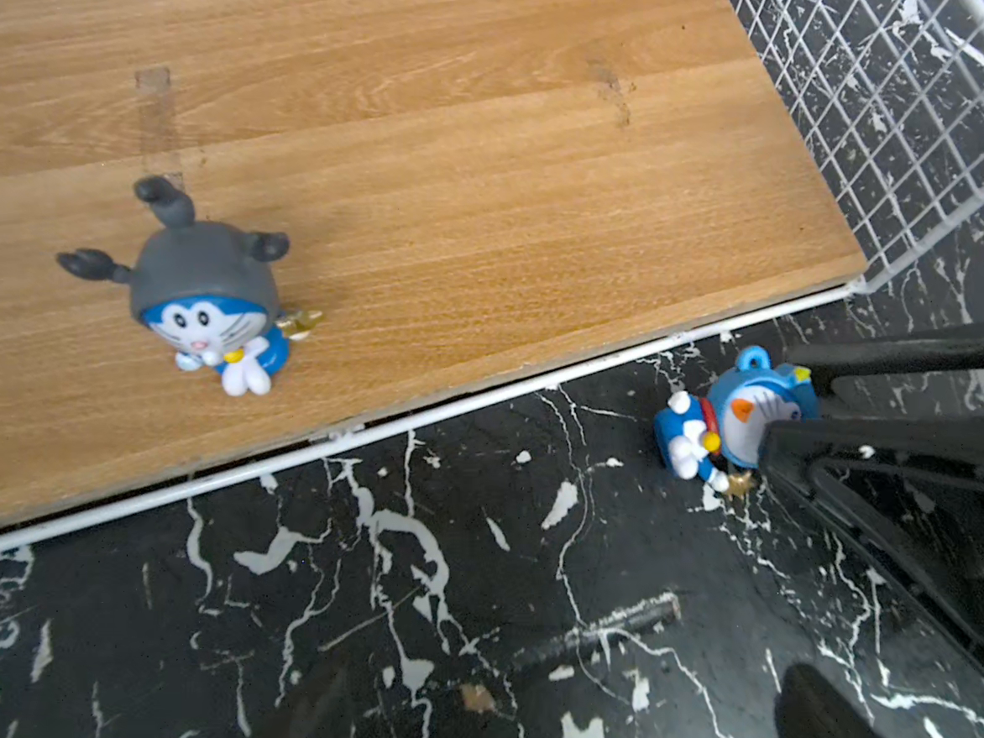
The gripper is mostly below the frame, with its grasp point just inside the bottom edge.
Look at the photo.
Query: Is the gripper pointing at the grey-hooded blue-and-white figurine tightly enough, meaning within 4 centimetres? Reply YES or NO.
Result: NO
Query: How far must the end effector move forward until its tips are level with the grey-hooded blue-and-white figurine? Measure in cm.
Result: 5.5
